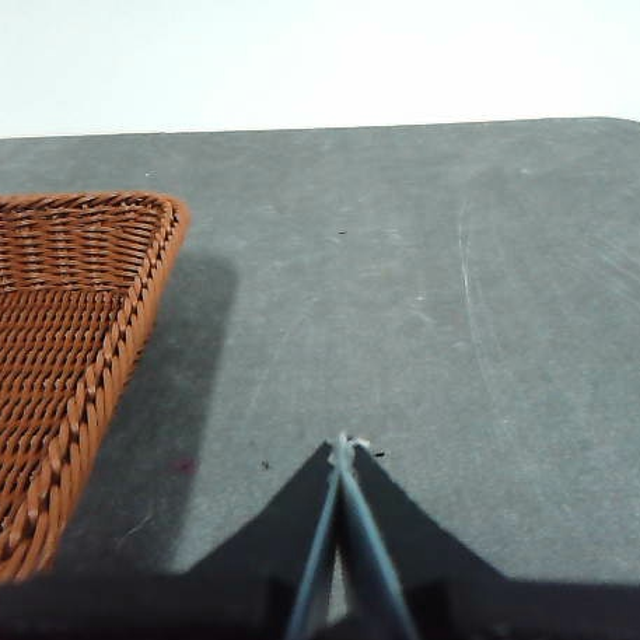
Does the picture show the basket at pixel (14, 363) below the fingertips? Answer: no
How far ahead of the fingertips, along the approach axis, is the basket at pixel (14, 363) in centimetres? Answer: 19.5 centimetres
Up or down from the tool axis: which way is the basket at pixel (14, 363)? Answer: down
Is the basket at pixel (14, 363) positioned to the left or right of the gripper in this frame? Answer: left
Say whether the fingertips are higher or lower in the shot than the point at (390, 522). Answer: higher
